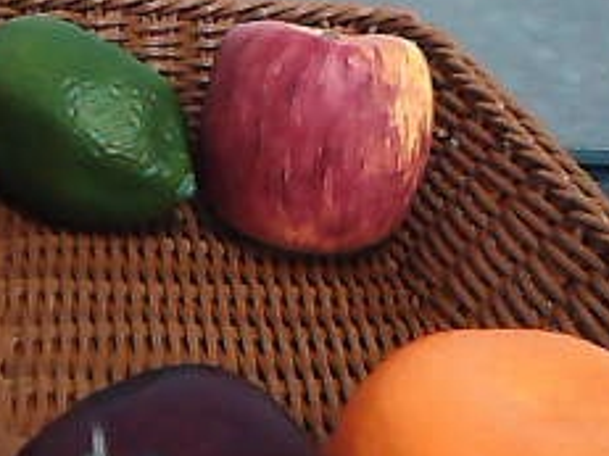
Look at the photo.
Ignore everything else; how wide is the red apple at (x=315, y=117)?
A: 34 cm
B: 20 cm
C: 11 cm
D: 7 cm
D

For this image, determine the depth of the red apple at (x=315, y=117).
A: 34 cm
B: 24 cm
A

